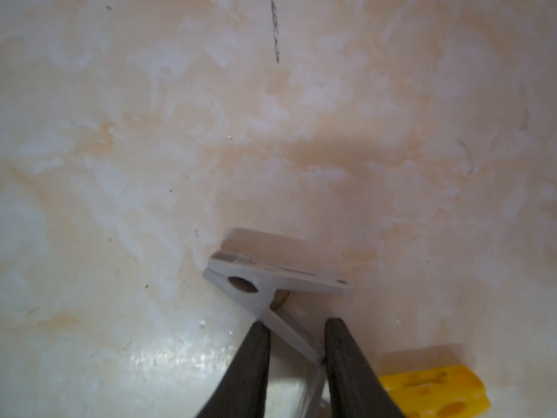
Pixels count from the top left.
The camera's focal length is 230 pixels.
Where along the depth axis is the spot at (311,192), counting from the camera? ~4 in
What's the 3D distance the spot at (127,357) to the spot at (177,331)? ~1 in
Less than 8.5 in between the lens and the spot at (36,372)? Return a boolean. true
